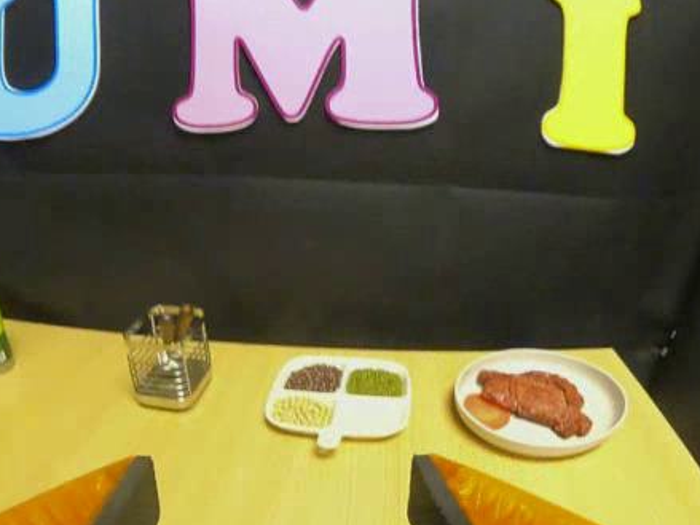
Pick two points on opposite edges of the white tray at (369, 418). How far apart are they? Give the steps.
True size ~ 15.9 cm
Edge pixels: (269, 397), (410, 409)
Apparent size = sqrt((410 - 269)**2 + (409 - 397)**2) = 142 px
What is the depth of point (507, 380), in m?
0.532
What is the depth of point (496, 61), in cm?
62.7
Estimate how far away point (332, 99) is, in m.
0.664
